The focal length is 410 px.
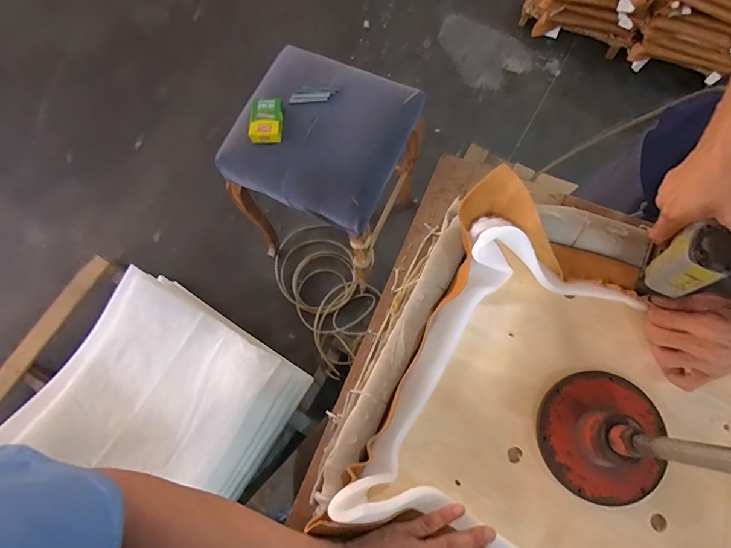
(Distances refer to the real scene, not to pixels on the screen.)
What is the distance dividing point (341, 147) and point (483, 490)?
0.837 meters

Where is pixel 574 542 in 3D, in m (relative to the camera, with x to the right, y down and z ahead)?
(0.232, 0.299, 0.451)

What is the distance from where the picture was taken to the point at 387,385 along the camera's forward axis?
495 mm

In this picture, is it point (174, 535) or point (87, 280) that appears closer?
point (174, 535)

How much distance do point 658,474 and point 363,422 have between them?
0.341 metres

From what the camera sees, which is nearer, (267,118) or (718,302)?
(718,302)

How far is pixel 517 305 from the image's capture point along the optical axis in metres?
0.531

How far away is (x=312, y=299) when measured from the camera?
1.772 metres

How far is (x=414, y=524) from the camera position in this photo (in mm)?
432

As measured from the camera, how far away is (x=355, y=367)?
0.568 metres

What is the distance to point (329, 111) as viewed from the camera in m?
1.061

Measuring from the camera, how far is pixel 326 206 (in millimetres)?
1074

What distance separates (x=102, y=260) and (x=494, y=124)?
180.3 cm

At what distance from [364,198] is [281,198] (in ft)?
0.781

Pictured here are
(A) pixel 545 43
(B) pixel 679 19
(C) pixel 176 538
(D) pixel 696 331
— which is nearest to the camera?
(C) pixel 176 538

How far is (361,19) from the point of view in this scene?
192.9cm

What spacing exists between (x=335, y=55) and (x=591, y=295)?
181.4cm

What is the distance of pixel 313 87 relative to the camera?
1.073 metres

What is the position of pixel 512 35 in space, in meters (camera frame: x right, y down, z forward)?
(0.699, -1.131, 1.929)

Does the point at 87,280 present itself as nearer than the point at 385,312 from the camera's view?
No

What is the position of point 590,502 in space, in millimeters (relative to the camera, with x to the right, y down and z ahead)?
(255, 260, 462)

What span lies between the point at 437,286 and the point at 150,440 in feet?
3.473

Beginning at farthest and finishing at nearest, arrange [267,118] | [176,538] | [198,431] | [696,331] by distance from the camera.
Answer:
[198,431]
[267,118]
[696,331]
[176,538]
